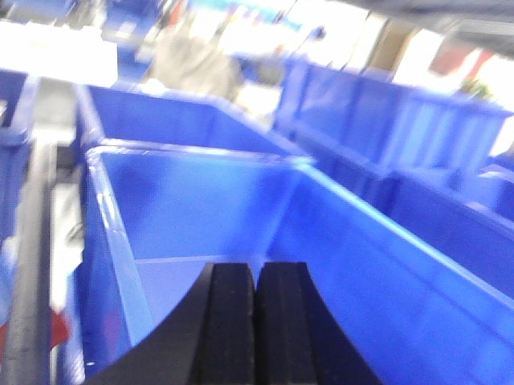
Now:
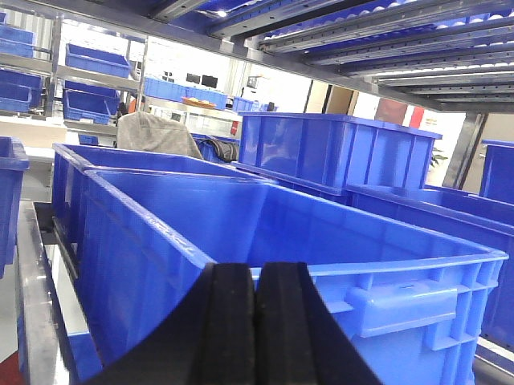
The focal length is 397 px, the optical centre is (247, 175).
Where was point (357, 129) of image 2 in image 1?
[420, 105]
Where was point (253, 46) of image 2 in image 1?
out of view
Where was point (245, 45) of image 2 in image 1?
out of view
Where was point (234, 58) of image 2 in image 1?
out of view
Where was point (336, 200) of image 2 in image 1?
[380, 183]
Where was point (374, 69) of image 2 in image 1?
[451, 14]
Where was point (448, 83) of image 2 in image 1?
out of view
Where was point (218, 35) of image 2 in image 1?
out of view
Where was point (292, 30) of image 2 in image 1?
out of view
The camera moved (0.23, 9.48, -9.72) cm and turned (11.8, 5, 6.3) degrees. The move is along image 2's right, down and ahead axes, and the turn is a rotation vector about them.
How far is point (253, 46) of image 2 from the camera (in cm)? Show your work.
Match in image 1: out of view, so can't triangulate
Estimated depth ≈ 124.6 cm
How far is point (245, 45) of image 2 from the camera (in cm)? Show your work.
Match in image 1: out of view, so can't triangulate
Estimated depth ≈ 122.8 cm
